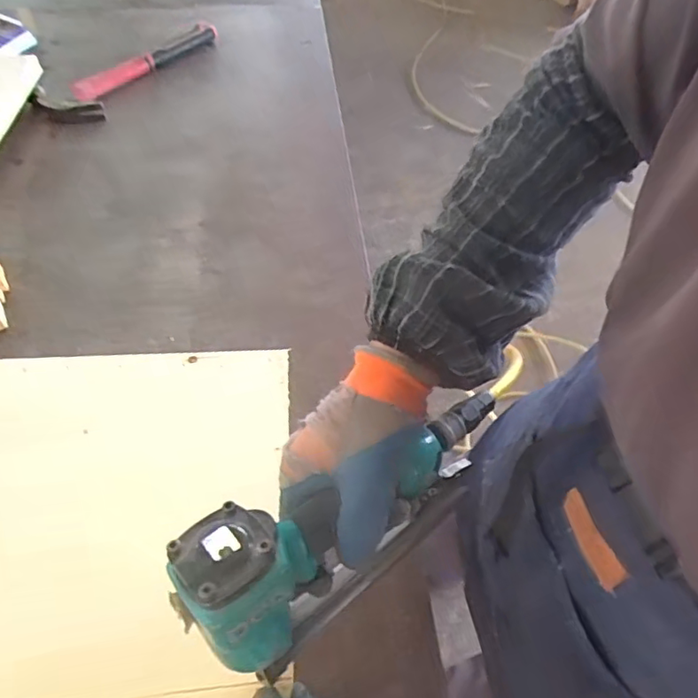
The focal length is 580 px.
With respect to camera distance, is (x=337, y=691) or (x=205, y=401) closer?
(x=337, y=691)

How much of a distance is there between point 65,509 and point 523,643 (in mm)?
409

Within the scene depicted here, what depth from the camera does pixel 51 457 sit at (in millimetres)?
527

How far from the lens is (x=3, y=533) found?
1.596 ft

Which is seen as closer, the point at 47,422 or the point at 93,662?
the point at 93,662

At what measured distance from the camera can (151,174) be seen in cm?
77.4

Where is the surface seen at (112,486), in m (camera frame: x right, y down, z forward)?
(-0.213, 0.124, 0.520)

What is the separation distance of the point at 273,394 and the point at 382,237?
1.447m

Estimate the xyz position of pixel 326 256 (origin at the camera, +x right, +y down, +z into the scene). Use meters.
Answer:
(-0.028, -0.115, 0.718)

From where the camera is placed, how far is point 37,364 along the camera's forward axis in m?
0.571

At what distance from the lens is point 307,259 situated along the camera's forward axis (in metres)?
0.705

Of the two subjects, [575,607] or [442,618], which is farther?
[442,618]

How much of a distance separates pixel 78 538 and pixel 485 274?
0.402 m

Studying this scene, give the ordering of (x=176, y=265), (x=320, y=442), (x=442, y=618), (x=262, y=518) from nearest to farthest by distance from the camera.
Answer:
1. (x=262, y=518)
2. (x=320, y=442)
3. (x=176, y=265)
4. (x=442, y=618)

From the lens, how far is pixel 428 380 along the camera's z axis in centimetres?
38.9

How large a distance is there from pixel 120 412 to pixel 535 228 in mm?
409

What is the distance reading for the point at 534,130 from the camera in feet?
1.235

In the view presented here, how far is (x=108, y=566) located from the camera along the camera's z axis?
1.584 ft

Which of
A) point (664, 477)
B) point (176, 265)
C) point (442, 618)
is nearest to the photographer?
point (664, 477)

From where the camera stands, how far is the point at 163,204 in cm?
75.3

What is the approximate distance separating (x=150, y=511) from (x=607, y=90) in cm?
47.4

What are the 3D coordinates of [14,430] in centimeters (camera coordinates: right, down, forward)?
(-31.1, 7.5, 53.8)

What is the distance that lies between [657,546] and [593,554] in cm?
6.4
